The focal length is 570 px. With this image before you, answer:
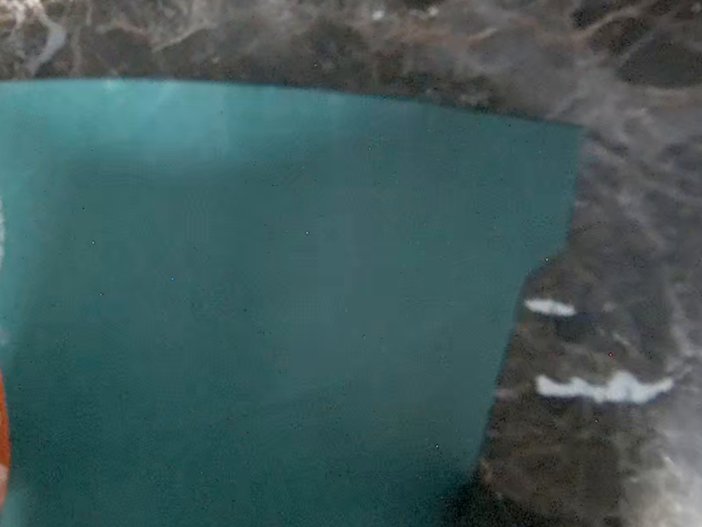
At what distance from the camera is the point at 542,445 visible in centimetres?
10.7

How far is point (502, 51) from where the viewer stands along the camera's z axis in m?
0.10

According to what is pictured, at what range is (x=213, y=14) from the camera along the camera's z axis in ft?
0.32

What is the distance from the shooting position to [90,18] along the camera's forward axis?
10.0 centimetres

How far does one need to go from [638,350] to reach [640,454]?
0.01m

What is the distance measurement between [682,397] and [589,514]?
2.3 centimetres

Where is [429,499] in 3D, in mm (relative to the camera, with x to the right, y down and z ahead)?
(11, 37, 109)

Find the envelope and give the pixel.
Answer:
(233, 245)

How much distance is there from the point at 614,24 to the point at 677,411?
5.5 cm

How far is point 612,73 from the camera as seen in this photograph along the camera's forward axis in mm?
94

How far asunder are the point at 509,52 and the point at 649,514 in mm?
70

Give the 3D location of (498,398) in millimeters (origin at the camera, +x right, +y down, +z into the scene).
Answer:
(22, 20, 107)

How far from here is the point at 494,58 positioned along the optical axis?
0.10 metres

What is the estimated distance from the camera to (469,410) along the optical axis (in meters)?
0.11

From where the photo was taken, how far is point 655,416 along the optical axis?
0.10 metres
